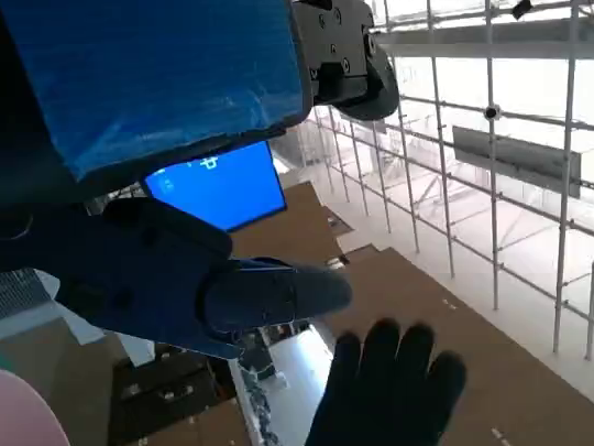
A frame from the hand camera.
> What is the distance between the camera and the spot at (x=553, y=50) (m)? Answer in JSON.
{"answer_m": 2.319}
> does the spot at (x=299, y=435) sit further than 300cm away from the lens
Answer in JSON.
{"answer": false}
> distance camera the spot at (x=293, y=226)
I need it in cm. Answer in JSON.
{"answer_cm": 286.0}
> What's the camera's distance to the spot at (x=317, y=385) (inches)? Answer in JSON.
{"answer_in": 99.1}
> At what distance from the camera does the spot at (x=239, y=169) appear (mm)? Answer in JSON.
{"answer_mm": 1153}
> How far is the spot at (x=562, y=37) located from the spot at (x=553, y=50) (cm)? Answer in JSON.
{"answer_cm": 7.3}
